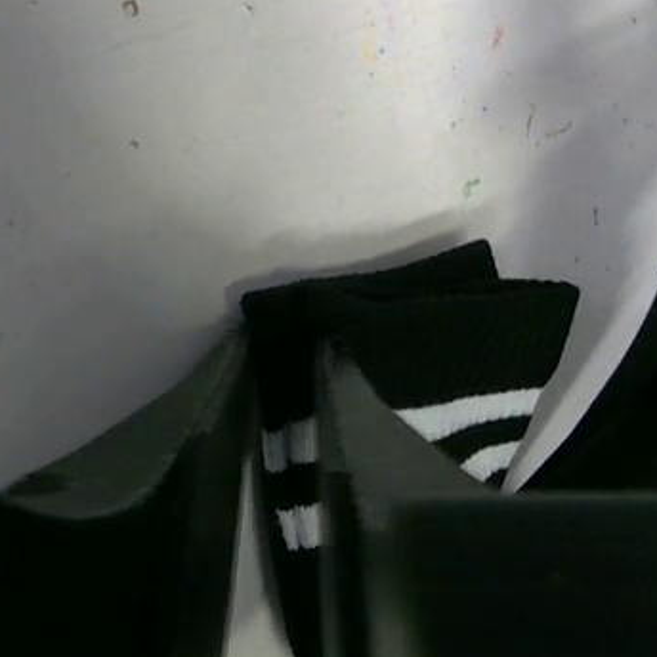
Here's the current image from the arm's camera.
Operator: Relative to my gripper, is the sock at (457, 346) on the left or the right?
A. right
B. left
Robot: A
